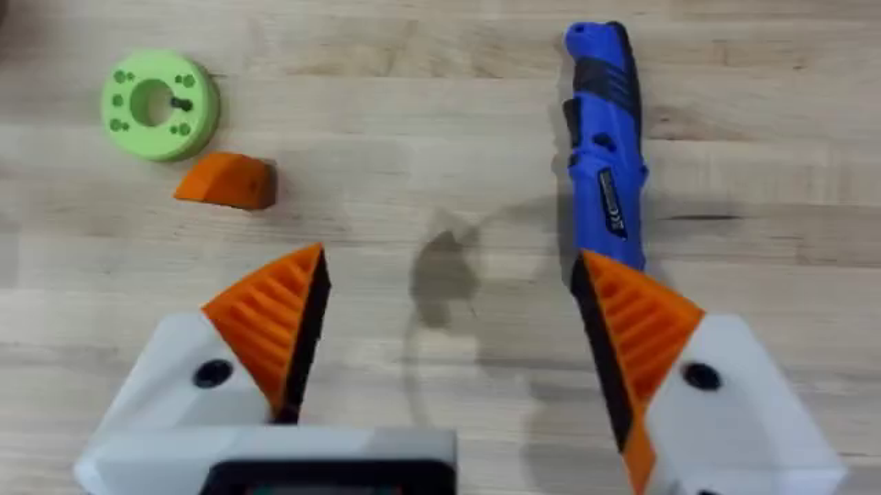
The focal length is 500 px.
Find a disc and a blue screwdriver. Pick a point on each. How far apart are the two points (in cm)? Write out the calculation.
Disc: pixel (160, 102), depth ≈ 41.3 cm
Blue screwdriver: pixel (606, 138), depth ≈ 35.2 cm
Difference across the image ≈ 34.9 cm
Depth difference = 41.3 - 35.2 = 6.1 cm
Total distance = √(difference across the image² + depth difference²) = √(34.9² + 6.1²) = 35.4 cm
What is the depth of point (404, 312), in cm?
39.9
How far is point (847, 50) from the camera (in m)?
0.38
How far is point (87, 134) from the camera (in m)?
0.42
